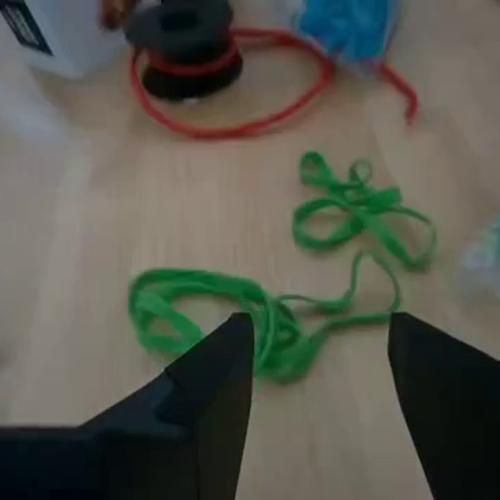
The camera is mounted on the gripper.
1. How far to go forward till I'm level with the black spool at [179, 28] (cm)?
about 20.7 centimetres
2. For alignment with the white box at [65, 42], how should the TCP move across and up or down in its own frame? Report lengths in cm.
left: 15.2 centimetres, then up: 8.5 centimetres
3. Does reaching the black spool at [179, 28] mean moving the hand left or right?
left
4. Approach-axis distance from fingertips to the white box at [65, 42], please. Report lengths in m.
about 0.218 metres
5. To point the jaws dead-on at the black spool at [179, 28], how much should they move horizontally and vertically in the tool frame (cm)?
left: 7.6 centimetres, then up: 9.1 centimetres
